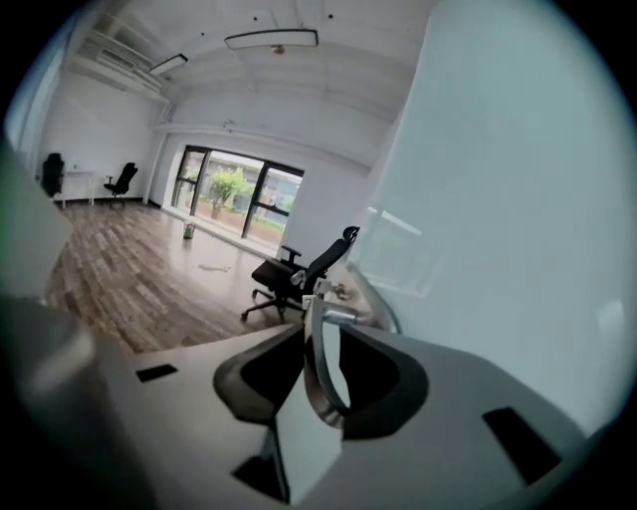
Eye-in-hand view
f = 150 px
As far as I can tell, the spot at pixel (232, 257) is 7 ft from the camera.
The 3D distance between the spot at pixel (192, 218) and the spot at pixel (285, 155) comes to 8 ft.
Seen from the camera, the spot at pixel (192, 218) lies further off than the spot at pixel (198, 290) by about 5 ft.
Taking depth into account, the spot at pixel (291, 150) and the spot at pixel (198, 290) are 8 ft apart.
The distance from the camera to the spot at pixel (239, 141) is 8 ft.
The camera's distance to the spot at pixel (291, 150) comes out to 8 ft.
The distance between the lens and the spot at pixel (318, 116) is 6 ft.
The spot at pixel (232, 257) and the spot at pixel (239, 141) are 8 ft apart.
